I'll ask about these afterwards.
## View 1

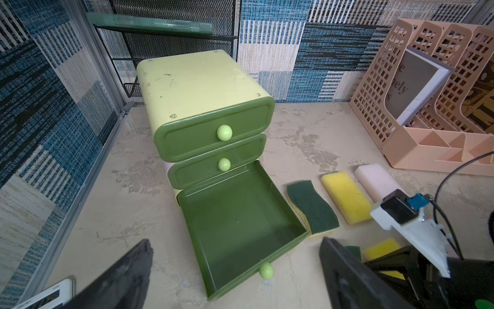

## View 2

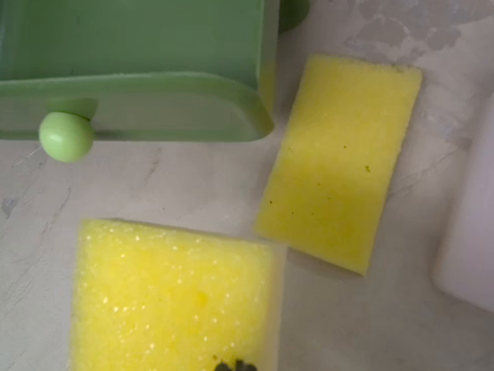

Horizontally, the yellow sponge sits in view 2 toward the right.
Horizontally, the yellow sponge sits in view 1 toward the right.
